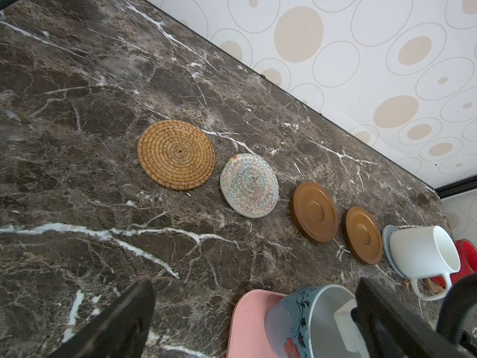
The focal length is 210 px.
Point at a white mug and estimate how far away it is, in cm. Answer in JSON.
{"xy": [422, 248], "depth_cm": 39.7}
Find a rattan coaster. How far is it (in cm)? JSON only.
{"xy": [176, 149], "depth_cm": 29.8}
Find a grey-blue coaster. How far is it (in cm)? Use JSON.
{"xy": [390, 228], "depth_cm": 49.1}
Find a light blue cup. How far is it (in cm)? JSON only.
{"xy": [302, 331], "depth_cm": 18.8}
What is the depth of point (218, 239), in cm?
28.2
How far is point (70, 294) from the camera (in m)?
0.193
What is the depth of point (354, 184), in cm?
49.8
